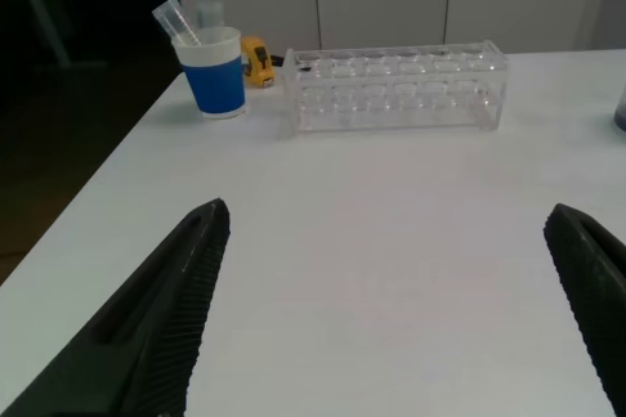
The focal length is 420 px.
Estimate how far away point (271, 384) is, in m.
0.245
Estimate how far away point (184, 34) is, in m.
0.464
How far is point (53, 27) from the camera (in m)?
2.835
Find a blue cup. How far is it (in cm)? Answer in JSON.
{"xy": [210, 59], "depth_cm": 46.6}
